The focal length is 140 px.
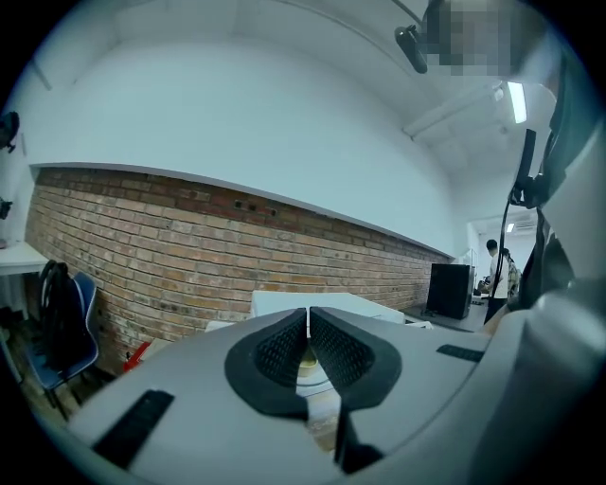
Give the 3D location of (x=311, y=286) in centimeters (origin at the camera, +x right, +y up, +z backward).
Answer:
(3.1, -28.3, -84.8)

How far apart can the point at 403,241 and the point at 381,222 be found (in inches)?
23.15

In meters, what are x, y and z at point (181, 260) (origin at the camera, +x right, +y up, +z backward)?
(-0.620, -0.098, -0.577)

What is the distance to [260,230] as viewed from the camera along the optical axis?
754 mm

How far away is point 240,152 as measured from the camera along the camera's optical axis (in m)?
0.598

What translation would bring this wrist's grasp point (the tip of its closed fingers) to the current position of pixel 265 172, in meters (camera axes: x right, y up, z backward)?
(-0.205, 0.384, -0.538)

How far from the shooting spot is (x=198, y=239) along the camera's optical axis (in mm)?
621

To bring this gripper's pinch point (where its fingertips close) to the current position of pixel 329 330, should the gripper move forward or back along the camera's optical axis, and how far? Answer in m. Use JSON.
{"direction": "back", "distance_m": 0.027}

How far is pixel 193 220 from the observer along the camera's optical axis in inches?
24.25

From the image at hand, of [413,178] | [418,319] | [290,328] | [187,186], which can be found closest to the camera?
[290,328]

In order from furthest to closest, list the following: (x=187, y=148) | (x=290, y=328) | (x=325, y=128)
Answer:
(x=325, y=128)
(x=187, y=148)
(x=290, y=328)

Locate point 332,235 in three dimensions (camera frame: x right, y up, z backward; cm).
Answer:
(17.9, 3.3, -94.0)

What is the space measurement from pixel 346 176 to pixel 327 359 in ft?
3.128

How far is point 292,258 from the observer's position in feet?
2.674

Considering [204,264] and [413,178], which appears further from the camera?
[413,178]

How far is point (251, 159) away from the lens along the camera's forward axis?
0.621 meters

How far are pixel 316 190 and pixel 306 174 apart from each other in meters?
0.105

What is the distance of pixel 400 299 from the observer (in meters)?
1.239

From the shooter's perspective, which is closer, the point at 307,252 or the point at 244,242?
the point at 244,242

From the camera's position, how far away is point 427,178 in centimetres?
150.3

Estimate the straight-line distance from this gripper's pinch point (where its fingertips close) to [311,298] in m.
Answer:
0.450

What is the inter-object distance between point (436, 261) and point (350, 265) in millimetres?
1803

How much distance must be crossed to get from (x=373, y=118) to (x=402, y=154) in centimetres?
50.2

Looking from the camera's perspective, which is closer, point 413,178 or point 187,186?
point 187,186

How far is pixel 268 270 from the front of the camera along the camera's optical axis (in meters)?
0.754

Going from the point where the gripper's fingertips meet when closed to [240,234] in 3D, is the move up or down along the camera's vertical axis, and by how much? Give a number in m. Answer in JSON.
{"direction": "up", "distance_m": 0.084}

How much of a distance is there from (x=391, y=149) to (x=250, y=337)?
1.701 meters
